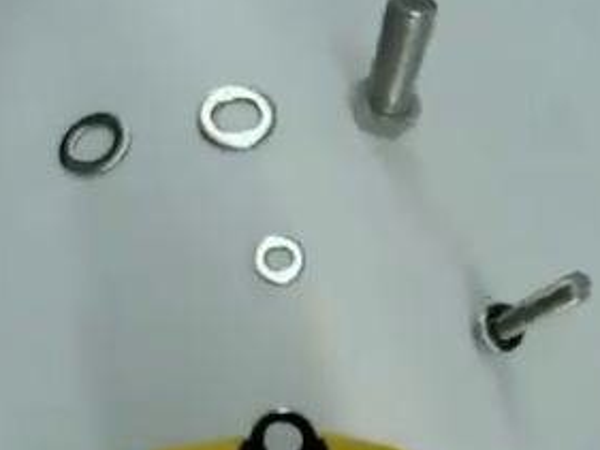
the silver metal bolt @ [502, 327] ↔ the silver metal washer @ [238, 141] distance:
0.131 meters
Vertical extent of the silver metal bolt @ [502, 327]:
0.058 meters
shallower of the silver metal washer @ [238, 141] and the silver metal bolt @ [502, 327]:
the silver metal bolt
